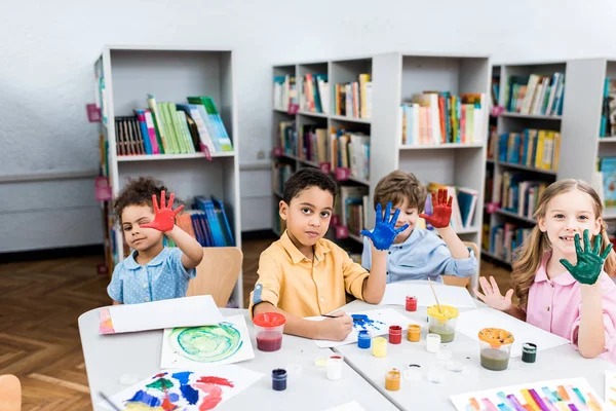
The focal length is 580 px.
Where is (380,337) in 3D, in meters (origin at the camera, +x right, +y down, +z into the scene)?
(0.19, 0.35, 1.56)

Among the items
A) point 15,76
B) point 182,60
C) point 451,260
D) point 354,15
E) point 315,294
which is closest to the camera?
point 315,294

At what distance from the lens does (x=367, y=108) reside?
12.6 ft

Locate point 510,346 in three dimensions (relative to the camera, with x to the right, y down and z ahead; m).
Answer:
(0.51, 0.35, 1.46)

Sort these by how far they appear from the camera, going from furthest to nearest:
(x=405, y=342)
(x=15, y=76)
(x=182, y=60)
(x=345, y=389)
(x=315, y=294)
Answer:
(x=15, y=76)
(x=182, y=60)
(x=315, y=294)
(x=405, y=342)
(x=345, y=389)

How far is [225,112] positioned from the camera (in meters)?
3.57

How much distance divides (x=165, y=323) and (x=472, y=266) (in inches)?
46.3

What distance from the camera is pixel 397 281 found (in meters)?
2.51

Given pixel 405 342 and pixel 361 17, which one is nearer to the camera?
pixel 405 342

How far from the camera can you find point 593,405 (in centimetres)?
127

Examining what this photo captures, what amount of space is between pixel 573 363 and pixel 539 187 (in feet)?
10.6

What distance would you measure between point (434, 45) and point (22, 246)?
431 centimetres

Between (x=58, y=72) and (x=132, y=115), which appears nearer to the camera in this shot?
(x=132, y=115)

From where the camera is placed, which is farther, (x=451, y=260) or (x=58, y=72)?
(x=58, y=72)

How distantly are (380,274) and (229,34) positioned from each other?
392 centimetres

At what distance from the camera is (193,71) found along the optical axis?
3604mm

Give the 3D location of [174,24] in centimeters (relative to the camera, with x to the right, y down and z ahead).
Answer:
(-115, -156, 503)

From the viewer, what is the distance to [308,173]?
1.95 m

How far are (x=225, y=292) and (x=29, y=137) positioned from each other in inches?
127

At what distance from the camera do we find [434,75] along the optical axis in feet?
12.8

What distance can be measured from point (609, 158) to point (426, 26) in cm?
243

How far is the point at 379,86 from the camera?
3605 millimetres

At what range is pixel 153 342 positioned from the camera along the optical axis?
1579 millimetres
